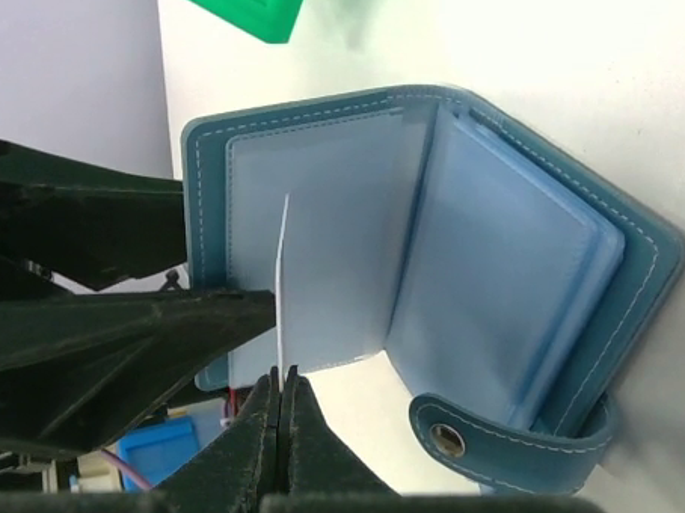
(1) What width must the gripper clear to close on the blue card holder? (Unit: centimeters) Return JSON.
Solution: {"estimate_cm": 10.8}
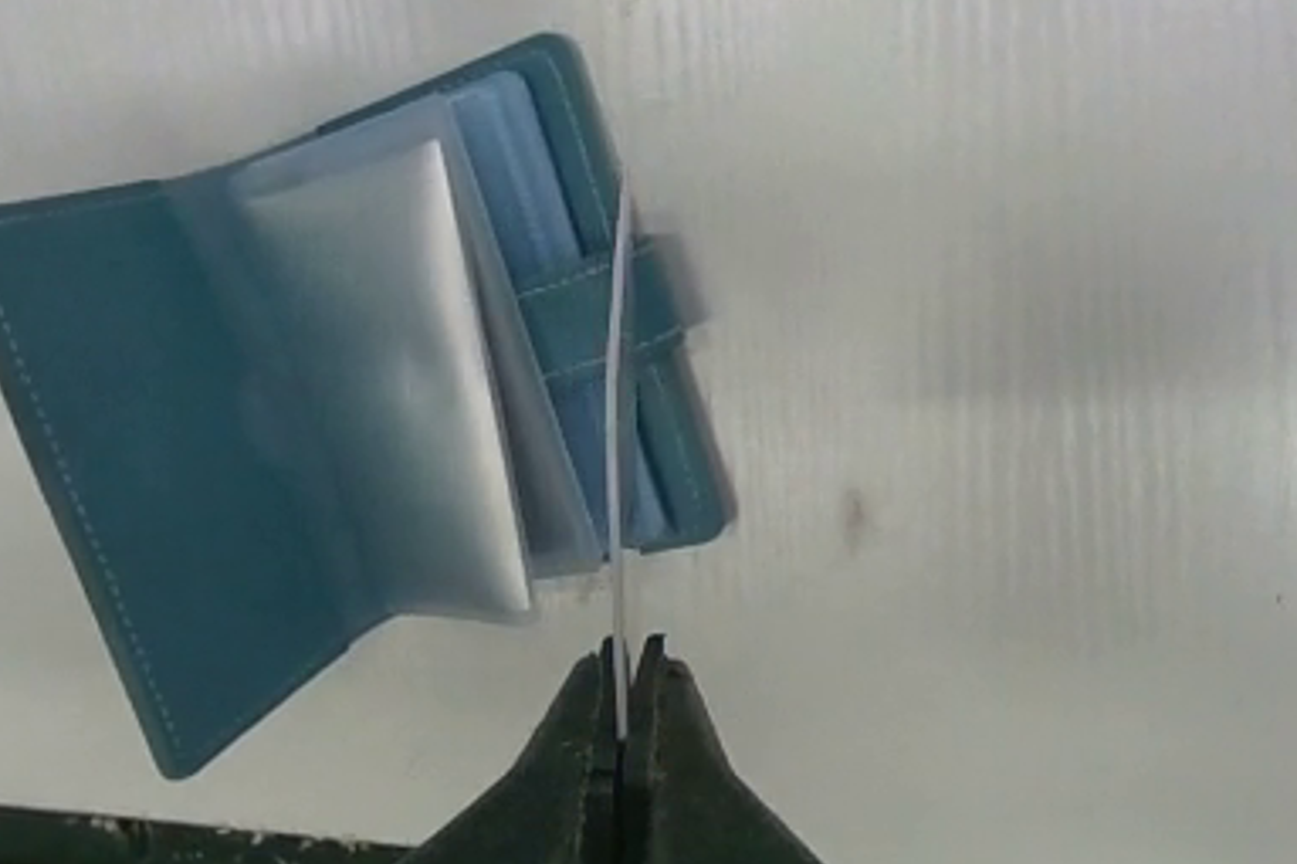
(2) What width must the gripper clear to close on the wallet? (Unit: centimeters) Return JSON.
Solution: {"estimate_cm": 10.7}
